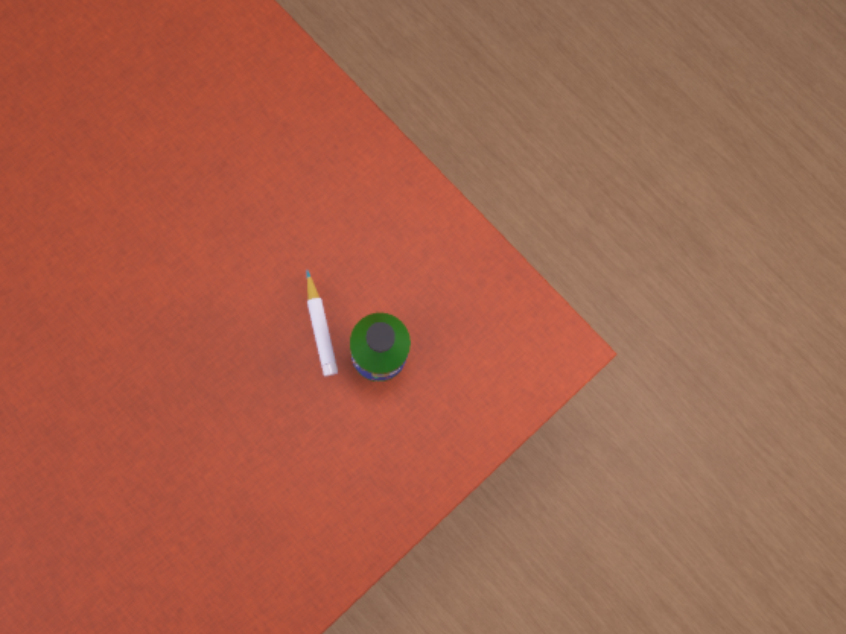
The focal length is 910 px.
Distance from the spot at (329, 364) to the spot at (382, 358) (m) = 0.130
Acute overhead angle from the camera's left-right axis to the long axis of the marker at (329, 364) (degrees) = 76
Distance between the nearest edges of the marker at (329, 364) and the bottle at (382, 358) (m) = 0.019
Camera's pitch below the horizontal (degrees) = 80
